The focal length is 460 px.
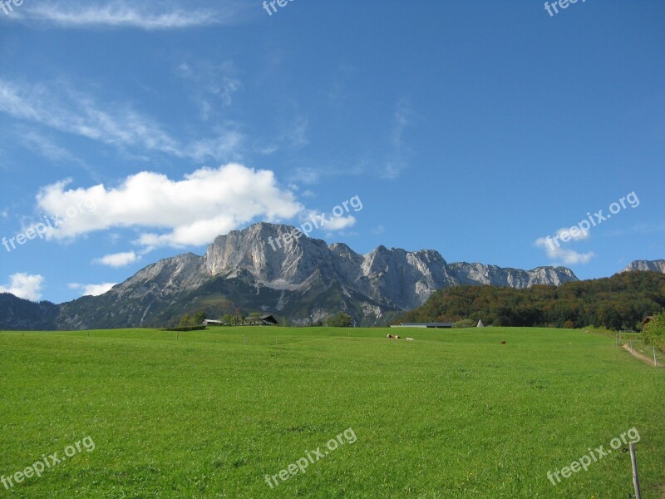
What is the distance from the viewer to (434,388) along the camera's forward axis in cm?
3922

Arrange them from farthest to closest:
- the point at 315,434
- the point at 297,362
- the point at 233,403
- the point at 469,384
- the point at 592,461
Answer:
the point at 297,362 > the point at 469,384 > the point at 233,403 > the point at 315,434 > the point at 592,461

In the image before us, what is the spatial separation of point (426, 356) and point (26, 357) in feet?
157

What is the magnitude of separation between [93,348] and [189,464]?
3823cm

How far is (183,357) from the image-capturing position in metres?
51.6

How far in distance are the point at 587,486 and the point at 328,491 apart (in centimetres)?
1071

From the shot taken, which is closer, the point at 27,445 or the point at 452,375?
the point at 27,445

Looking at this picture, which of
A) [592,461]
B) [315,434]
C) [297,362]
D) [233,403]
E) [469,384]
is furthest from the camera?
[297,362]

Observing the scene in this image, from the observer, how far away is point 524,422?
28.8 metres

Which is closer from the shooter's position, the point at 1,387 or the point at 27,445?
the point at 27,445

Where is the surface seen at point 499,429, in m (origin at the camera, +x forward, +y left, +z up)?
(27.08, -9.72, -10.50)

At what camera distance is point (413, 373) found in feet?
157

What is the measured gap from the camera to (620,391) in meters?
38.6

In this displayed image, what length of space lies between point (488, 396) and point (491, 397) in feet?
2.49

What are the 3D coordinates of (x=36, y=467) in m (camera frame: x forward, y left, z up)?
(19.98, 12.76, -9.39)

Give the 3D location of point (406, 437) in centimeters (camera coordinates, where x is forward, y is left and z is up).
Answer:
(2541, -403, -1030)

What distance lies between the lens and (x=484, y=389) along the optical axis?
130 ft

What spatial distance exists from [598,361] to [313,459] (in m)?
57.0

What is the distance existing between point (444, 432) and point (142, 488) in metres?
15.9

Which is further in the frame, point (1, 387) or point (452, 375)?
point (452, 375)

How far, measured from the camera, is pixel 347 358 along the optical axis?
59375 mm

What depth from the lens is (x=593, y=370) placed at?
53750mm

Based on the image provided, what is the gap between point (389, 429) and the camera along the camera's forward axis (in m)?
26.8
